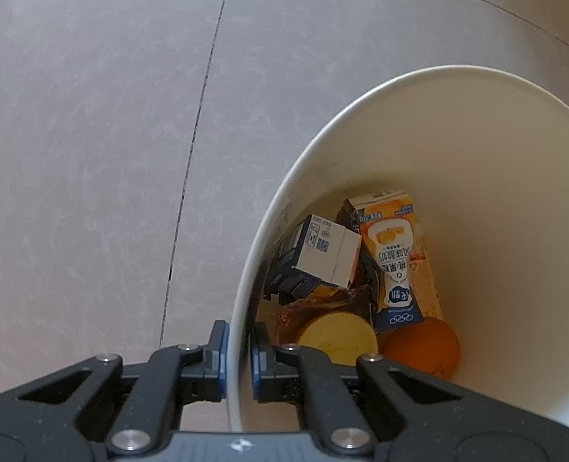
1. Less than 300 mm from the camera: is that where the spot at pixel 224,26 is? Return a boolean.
false
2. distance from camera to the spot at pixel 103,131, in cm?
37.9 cm
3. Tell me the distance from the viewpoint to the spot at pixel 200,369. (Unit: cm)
9.6 cm
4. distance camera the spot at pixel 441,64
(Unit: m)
0.450 m
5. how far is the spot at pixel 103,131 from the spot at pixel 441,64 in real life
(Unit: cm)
43.9 cm
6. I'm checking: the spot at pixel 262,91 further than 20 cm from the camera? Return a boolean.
true
